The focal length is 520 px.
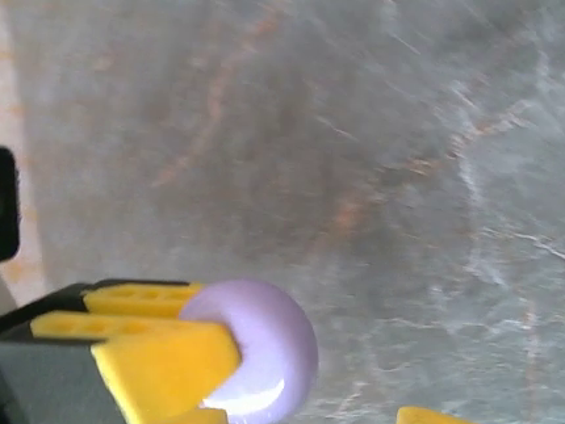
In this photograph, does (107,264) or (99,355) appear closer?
(99,355)

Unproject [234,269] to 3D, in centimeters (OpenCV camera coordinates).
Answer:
(-2.6, 3.3, 28.8)

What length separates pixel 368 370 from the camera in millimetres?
211

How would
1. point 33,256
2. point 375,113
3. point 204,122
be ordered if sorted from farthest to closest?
point 33,256
point 204,122
point 375,113

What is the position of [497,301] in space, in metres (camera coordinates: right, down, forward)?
(0.069, 0.029, 0.161)

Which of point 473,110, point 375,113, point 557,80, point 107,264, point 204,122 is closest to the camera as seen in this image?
point 557,80

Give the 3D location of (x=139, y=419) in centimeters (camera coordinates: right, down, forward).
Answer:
(-4.0, 5.8, 14.3)

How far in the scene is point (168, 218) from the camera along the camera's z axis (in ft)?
1.140

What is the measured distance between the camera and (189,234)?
0.326 meters

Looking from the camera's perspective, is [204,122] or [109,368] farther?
[204,122]

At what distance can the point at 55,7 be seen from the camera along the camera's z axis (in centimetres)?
48.7

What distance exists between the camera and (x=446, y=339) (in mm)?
178

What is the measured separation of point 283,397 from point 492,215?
0.087 m

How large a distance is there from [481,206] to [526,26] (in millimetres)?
55

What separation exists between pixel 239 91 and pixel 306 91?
5.2cm

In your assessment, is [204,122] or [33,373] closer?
[33,373]

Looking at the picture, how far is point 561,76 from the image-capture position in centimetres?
13.9

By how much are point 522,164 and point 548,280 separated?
0.035 metres

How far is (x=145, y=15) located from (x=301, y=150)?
0.584ft

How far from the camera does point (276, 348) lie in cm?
15.2

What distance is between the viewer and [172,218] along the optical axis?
342mm

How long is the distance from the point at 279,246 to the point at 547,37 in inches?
5.88

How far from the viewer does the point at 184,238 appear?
1.087ft
